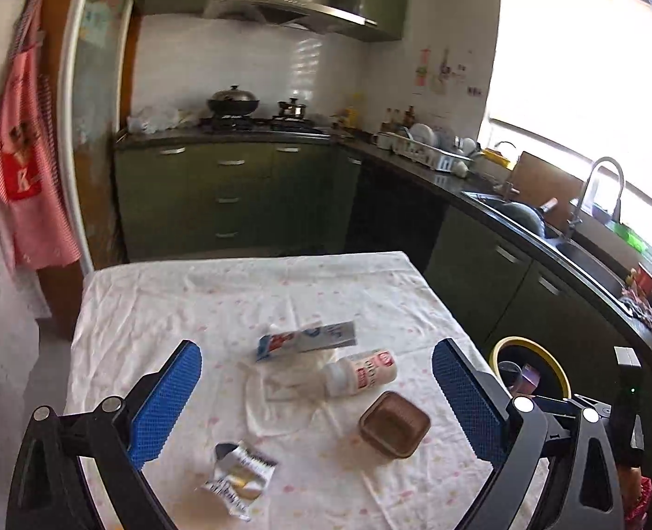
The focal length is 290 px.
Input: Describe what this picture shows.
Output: A gripper with two blue textured pads reaches over a table with a pale cloth holding a tube, a white bottle, a small brown dish and a crumpled wrapper, with a kitchen counter, stove and sink behind.
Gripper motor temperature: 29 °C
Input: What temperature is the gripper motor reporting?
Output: 29 °C
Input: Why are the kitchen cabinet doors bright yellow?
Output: The cabinet doors aren't bright yellow; they are dark green.
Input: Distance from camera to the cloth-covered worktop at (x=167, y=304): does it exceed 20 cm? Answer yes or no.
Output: yes
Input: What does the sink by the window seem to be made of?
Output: It seems to be made of metal, probably stainless steel.
